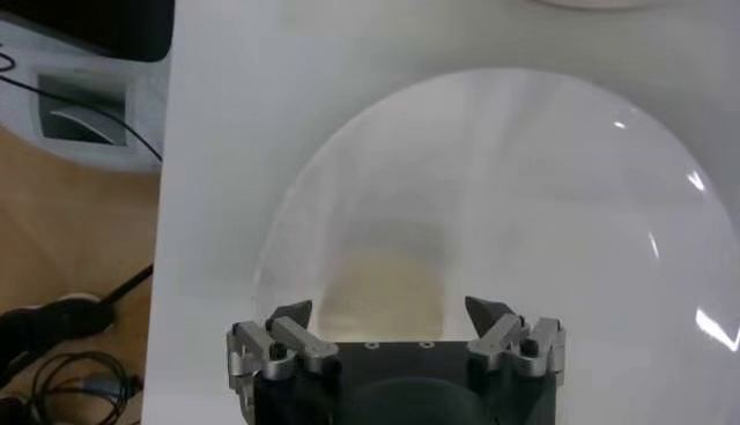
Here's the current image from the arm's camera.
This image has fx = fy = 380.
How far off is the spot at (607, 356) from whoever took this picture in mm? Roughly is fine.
261 mm
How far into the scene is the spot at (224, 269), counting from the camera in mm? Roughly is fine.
258 mm
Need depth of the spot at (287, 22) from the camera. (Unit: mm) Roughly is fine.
249 mm
